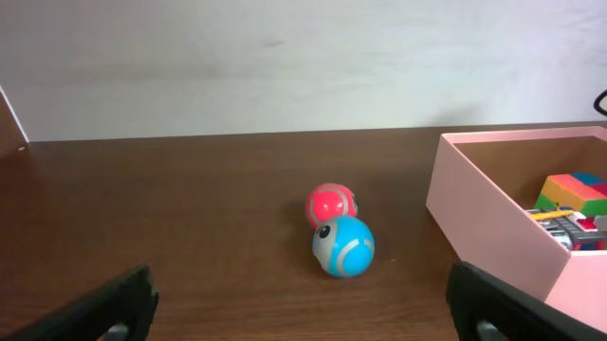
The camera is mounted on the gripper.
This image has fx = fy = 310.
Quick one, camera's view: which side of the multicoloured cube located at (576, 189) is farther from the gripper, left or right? right
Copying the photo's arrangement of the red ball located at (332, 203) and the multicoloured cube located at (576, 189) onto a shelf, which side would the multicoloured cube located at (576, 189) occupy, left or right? right
